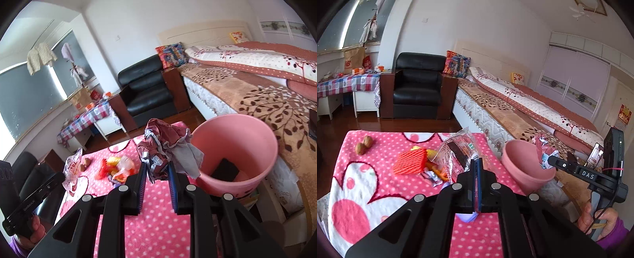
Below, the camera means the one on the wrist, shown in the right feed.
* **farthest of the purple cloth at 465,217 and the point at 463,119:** point at 463,119
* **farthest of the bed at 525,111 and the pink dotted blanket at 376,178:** bed
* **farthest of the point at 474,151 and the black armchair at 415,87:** black armchair at 415,87
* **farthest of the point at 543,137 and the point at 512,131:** point at 512,131
